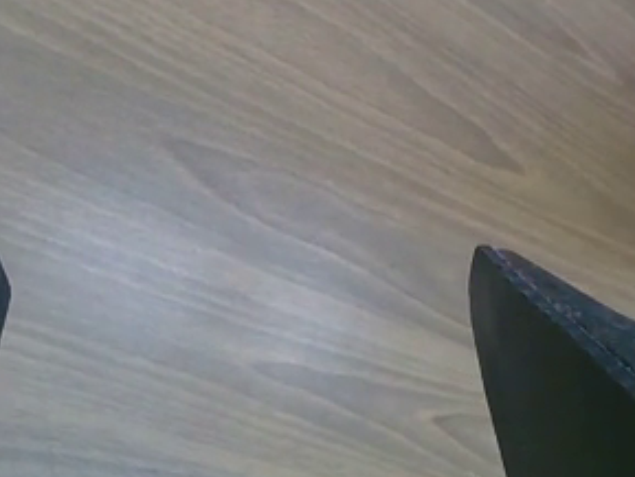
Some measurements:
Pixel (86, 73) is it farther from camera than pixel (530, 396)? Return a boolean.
True
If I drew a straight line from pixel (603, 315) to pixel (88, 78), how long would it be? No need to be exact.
241 mm
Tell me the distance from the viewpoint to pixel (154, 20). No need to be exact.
324 mm
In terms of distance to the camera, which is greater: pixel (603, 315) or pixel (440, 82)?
Pixel (440, 82)
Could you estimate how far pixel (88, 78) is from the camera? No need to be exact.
308 mm
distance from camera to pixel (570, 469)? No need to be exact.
110 mm
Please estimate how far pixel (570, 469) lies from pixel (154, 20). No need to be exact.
259 mm
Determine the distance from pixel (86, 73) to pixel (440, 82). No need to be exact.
173 mm
